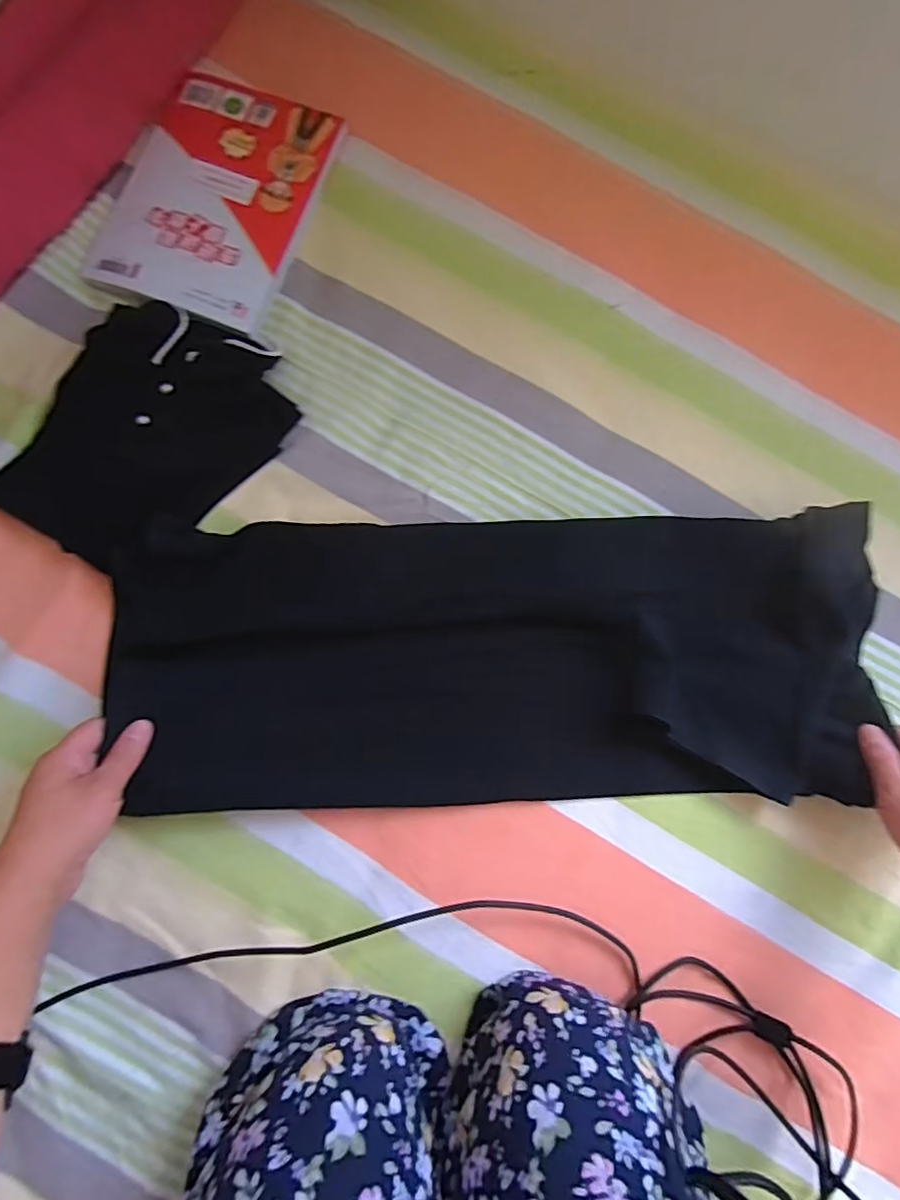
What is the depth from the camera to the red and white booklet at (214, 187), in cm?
52.7
